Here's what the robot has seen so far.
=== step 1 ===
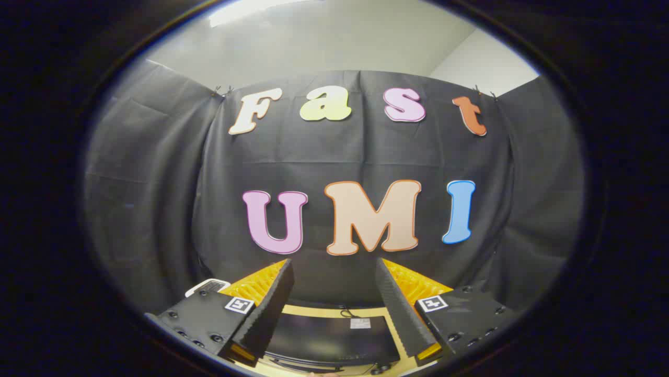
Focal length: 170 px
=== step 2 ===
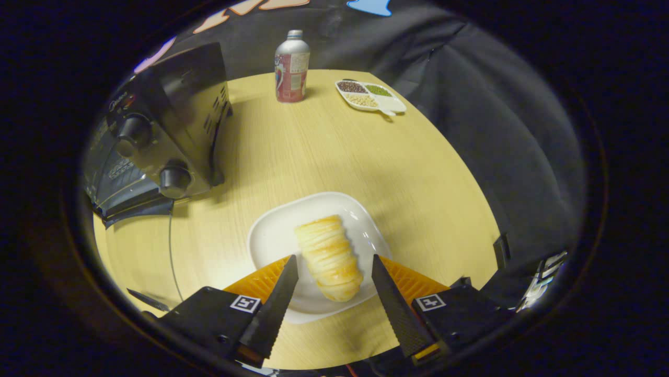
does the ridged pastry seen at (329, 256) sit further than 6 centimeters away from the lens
yes
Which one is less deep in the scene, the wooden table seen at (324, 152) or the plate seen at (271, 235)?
the plate
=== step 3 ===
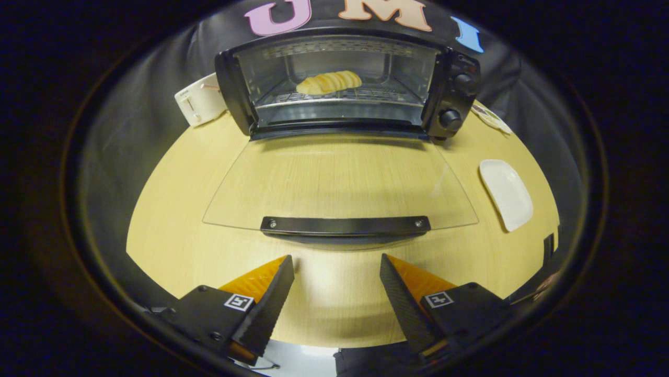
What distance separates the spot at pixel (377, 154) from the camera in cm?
22.6 centimeters
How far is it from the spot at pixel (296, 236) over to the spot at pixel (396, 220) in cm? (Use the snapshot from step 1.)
38.6 centimeters
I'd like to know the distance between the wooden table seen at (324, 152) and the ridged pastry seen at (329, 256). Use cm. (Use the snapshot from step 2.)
16.5 centimeters
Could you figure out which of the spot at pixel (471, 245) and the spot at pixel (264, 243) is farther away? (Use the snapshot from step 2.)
the spot at pixel (471, 245)
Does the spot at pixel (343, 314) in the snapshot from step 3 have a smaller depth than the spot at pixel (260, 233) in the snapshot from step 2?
yes
